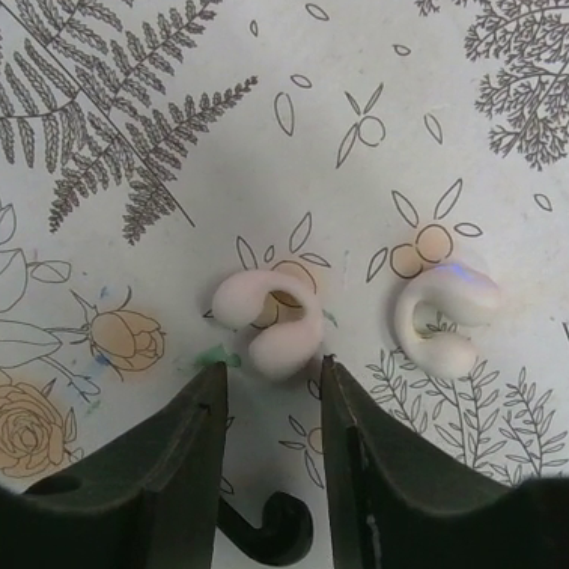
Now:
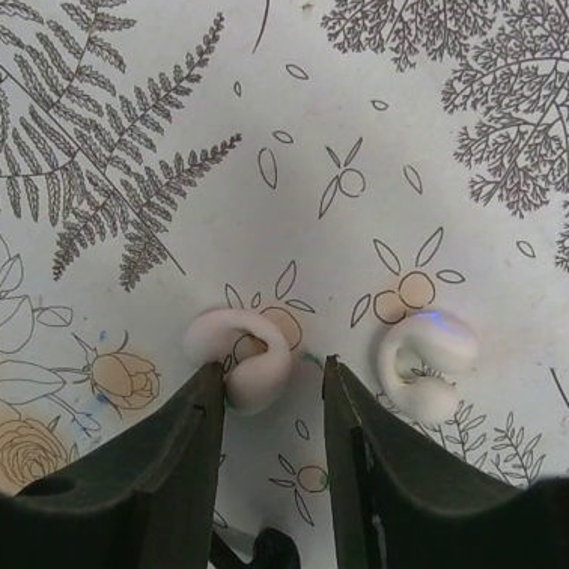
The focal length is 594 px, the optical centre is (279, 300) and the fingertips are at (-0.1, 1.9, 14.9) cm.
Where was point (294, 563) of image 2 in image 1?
[305, 526]
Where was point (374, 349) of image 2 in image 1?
[390, 305]
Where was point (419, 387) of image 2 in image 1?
[435, 342]
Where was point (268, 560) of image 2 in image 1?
[279, 524]
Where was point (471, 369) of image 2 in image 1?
[487, 324]
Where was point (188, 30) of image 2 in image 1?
out of view
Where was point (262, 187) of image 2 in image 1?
[278, 134]
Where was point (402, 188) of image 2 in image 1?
[422, 138]
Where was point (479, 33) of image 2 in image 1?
out of view
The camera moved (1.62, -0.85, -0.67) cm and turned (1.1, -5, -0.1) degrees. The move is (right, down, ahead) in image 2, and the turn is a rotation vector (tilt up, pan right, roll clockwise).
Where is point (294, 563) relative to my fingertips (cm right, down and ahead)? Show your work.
Same point in image 1: (305, 526)
Lens distortion: small
With the camera's turn undone = (305, 526) rotated by (-1.1, 5, 0.1) degrees = (357, 541)
Shift in x = 357 - 294 = 63 px
Pixels from centre = 357 - 279 = 78 px
Depth = (focal length * move right - pixels from centre * move ahead) / shift = (594 * 1.62 - 78 * (-0.67)) / 63 = (962.28 - (-52.26)) / 63 = 1014.54 / 63 = 16.1 cm
Right of the camera = (x - centre x) * depth / focal length = (294 - 279) * 16.1 / 594 = 0.4 cm
Down from the camera = (y - centre y) * depth / focal length = (563 - 300) * 16.1 / 594 = 7.1 cm
Offset = (right, down, depth) - fingertips = (0.4, 7.1, 16.1) - (-0.1, 1.9, 14.9) = (0.5, 5.2, 1.2) cm
Between the fingers? no
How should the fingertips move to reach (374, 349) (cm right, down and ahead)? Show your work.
Same point in image 1: (390, 305)
Lens distortion: small
With the camera's turn undone = (390, 305) rotated by (-1.1, 5, 0.1) degrees = (445, 317)
Shift in x = 445 - 374 = 71 px
Pixels from centre = 445 - 279 = 166 px
Depth = (focal length * move right - pixels from centre * move ahead) / shift = (594 * 1.62 - 166 * (-0.67)) / 71 = (962.28 - (-111.22)) / 71 = 1073.5 / 71 = 15.1 cm
Right of the camera = (x - centre x) * depth / focal length = (374 - 279) * 15.1 / 594 = 2.4 cm
Down from the camera = (y - centre y) * depth / focal length = (349 - 300) * 15.1 / 594 = 1.2 cm
Offset = (right, down, depth) - fingertips = (2.4, 1.2, 15.1) - (-0.1, 1.9, 14.9) = (2.5, -0.7, 0.2) cm
Between the fingers? maybe
